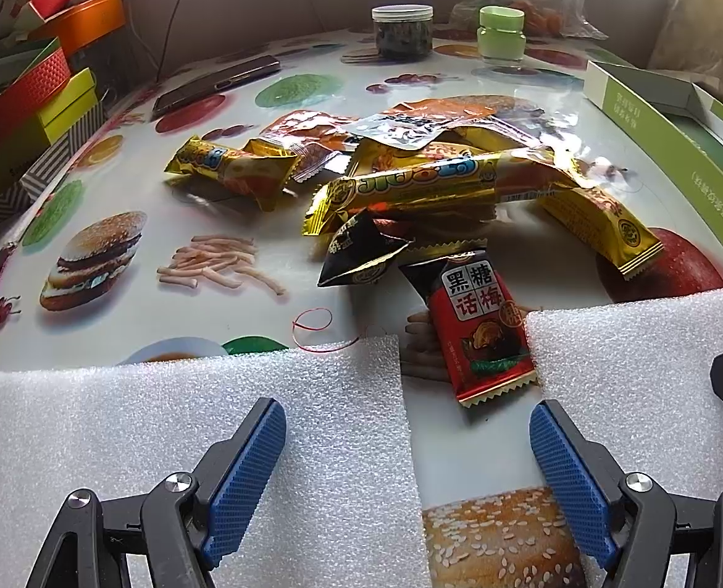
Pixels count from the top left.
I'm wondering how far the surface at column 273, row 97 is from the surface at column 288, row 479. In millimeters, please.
~339 mm
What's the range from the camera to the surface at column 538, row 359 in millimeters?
~120 mm
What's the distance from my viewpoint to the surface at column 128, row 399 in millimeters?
~135 mm
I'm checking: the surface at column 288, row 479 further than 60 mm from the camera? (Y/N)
Y
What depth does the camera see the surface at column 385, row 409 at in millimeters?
~120 mm
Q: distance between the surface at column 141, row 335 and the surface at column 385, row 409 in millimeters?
~125 mm
